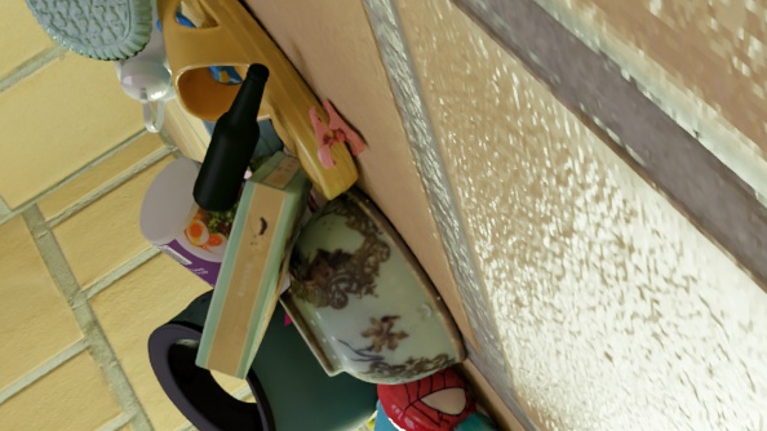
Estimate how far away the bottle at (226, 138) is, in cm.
82.3
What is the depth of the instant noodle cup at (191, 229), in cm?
107.5
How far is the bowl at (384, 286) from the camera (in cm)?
90.3
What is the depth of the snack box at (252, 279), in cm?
93.1
